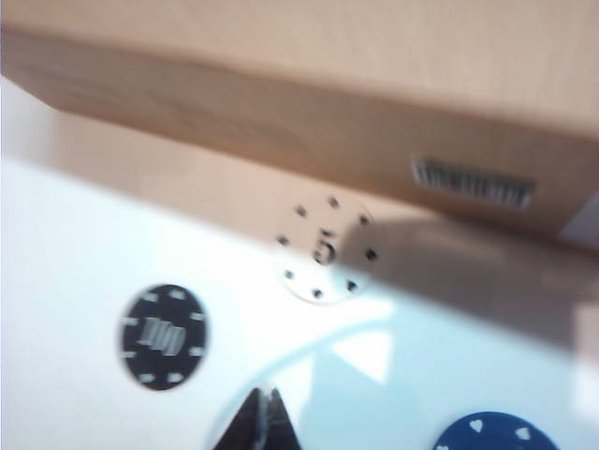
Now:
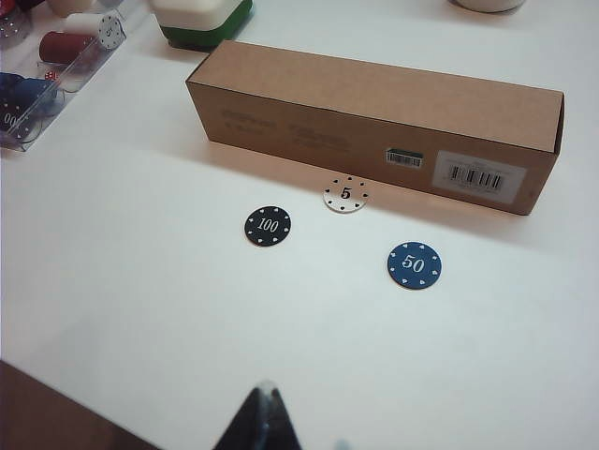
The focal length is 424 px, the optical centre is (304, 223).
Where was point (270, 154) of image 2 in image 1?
[166, 139]
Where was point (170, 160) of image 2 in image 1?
[2, 167]
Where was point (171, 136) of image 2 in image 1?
[5, 108]
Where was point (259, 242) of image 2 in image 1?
[148, 381]
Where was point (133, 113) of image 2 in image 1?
out of view
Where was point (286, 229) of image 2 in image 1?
[198, 349]
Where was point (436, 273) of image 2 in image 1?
out of view
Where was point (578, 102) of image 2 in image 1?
out of view
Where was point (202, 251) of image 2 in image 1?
[48, 392]
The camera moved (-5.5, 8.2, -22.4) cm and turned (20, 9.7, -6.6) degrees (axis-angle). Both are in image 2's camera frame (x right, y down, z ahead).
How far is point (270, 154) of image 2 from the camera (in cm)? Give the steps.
Match in image 1: (166, 139)
Lens distortion: small
Corrected for the turn = (166, 139) rotated by (-20, -9.7, 6.6) degrees = (86, 267)
Parallax in x = 86 - 270 = -184 px
Pixels from centre = 86 - 304 = -218 px
Depth = (focal length · move right - pixels from centre · move ahead) / parallax = (424 · (-5.5) - (-218) · (-22.4)) / (-184) = (-2332 - 4883.2) / (-184) = -7215.2 / (-184) = 39.2 cm
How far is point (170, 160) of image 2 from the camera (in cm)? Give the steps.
Match in image 1: (2, 167)
Lens distortion: small
Corrected for the turn = (2, 167) rotated by (-20, -9.7, 6.6) degrees = (-121, 275)
Parallax in x = -121 - 170 = -291 px
Pixels from centre = -121 - 304 = -425 px
Depth = (focal length · move right - pixels from centre · move ahead) / parallax = (424 · (-5.5) - (-425) · (-22.4)) / (-291) = (-2332 - 9520) / (-291) = -11852 / (-291) = 40.7 cm
